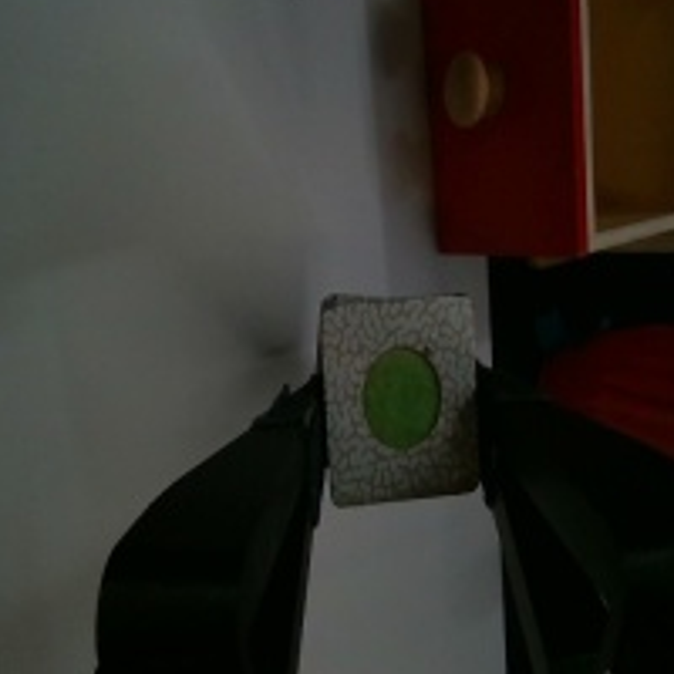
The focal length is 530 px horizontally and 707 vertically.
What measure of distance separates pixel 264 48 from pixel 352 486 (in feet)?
0.55

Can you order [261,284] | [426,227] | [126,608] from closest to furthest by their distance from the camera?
[126,608] < [261,284] < [426,227]

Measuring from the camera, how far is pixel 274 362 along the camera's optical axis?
0.818 ft

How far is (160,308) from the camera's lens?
221mm

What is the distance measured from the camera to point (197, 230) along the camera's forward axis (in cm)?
22.6

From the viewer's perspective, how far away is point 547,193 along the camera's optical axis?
0.22 meters

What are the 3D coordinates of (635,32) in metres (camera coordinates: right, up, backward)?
(0.168, 0.129, -0.282)

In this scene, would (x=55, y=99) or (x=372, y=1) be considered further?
(x=372, y=1)

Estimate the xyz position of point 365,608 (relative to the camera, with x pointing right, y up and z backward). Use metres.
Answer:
(0.016, -0.111, -0.288)

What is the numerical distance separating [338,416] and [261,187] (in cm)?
13.6

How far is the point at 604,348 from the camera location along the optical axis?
12.46 inches

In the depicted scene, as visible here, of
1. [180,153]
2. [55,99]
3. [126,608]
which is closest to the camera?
[126,608]

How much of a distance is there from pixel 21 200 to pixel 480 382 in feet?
0.55

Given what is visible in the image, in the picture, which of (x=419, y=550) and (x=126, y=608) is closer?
(x=126, y=608)

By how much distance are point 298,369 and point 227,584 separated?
185 mm

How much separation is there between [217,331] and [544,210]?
149 millimetres

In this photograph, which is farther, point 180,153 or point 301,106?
point 301,106

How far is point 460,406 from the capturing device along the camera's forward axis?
12.2cm

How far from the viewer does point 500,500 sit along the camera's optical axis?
0.394 ft

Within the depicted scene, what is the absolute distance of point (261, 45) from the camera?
0.23m

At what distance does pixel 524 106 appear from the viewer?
0.738ft

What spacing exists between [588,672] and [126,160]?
0.652ft

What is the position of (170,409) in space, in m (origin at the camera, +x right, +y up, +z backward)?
(-0.070, -0.023, -0.227)
